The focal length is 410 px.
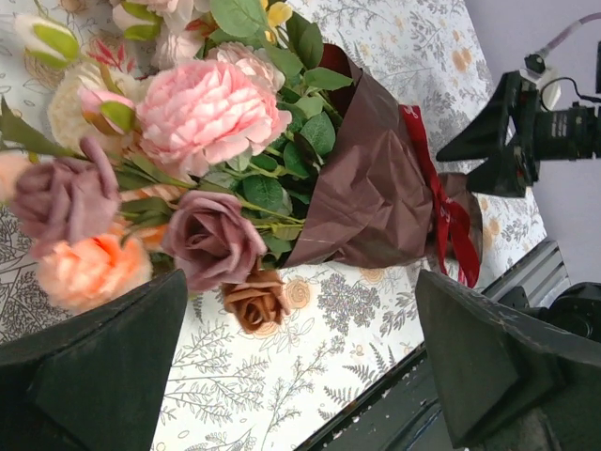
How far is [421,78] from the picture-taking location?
1.923 ft

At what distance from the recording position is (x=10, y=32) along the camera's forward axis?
0.889 feet

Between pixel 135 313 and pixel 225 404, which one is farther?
pixel 225 404

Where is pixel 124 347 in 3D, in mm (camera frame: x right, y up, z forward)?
(-43, -30, 98)

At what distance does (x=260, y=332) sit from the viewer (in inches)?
13.17

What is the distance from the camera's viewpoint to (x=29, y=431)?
6.6 cm

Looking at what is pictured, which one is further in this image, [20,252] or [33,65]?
[33,65]

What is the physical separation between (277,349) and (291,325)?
25 millimetres

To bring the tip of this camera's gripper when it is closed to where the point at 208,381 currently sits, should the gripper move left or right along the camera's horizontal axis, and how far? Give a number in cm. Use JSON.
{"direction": "left", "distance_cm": 6.9}

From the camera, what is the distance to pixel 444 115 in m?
0.606

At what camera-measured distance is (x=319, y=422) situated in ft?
1.148

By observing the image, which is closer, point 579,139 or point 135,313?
point 135,313

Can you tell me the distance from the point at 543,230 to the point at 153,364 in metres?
0.798

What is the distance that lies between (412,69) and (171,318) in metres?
0.552

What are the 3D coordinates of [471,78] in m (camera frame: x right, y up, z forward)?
(0.298, 0.255, 0.694)

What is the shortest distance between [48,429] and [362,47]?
531 millimetres

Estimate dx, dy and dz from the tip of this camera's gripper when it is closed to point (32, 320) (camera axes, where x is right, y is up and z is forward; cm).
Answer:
(-16.1, -3.7, 9.3)

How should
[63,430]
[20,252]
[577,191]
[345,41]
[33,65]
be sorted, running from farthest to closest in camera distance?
[577,191] → [345,41] → [33,65] → [20,252] → [63,430]

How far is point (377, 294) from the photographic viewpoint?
429 millimetres

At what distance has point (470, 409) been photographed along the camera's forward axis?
10.1cm

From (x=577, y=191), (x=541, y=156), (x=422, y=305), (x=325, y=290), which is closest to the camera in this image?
(x=422, y=305)

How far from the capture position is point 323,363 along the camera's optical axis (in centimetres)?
36.6

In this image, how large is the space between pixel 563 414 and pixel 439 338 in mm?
61

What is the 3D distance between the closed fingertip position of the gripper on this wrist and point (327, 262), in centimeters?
24.9

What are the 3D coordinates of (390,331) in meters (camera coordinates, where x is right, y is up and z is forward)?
(0.096, -0.113, 0.429)

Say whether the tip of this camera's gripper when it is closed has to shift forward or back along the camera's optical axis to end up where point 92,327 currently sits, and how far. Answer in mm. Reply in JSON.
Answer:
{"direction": "back", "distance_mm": 58}
